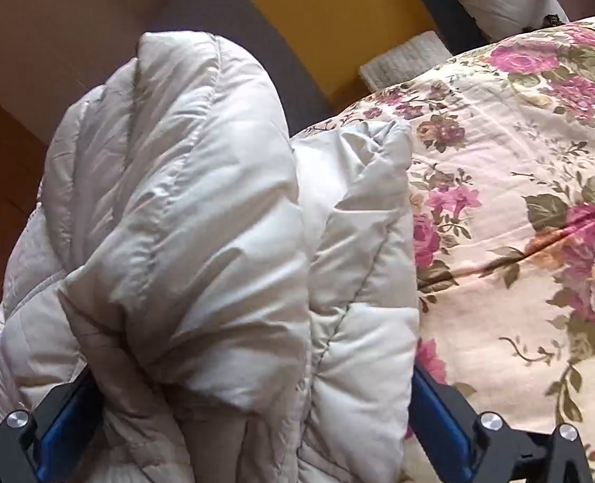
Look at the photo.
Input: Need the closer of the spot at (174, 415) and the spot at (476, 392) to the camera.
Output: spot at (174, 415)
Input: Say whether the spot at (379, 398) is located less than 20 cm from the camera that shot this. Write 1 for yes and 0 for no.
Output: 1
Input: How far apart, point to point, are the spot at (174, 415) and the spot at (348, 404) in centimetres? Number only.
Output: 4.9
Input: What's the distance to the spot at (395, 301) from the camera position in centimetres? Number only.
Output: 10.1
